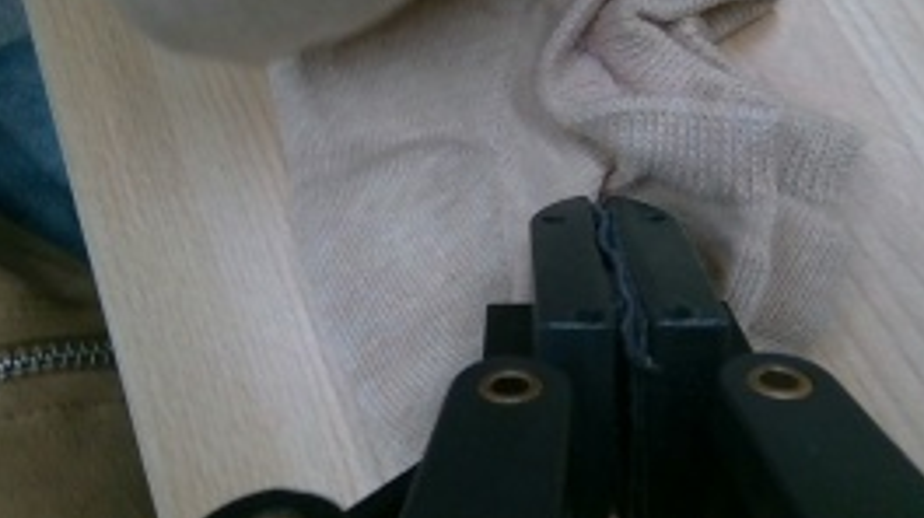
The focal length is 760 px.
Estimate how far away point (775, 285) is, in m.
0.10
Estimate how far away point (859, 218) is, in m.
0.11
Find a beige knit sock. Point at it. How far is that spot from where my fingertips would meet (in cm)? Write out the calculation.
Where the fingertips would meet: at (591, 250), depth ≈ 11.2 cm
Beige knit sock: at (544, 89), depth ≈ 10.6 cm
Forward = object depth − fingertip depth = 10.6 − 11.2 = -0.6 cm
Right of the fingertips ≈ -0.7 cm
Down from the fingertips ≈ -2.3 cm
Distance = √(forward² + right² + down²) = √((-0.6)² + (-0.7)² + (-2.3)²) = 2.5 cm
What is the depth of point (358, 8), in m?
0.12
